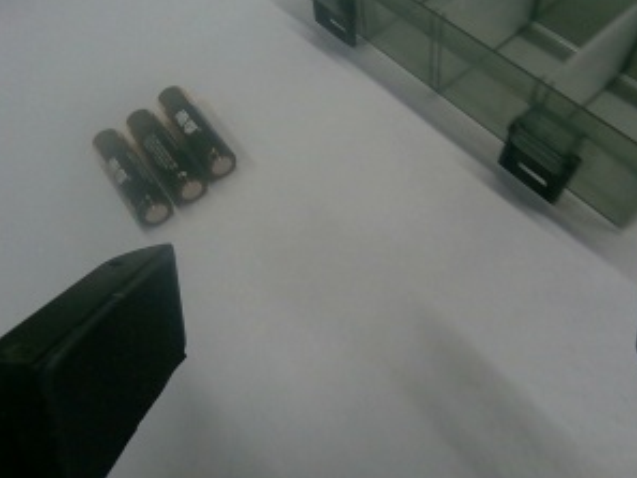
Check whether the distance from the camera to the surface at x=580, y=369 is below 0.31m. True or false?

True

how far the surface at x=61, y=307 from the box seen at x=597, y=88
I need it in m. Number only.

0.201

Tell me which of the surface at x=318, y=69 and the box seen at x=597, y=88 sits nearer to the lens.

box seen at x=597, y=88

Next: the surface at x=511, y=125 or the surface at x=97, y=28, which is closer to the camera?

surface at x=511, y=125

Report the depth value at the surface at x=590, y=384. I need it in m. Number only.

0.141

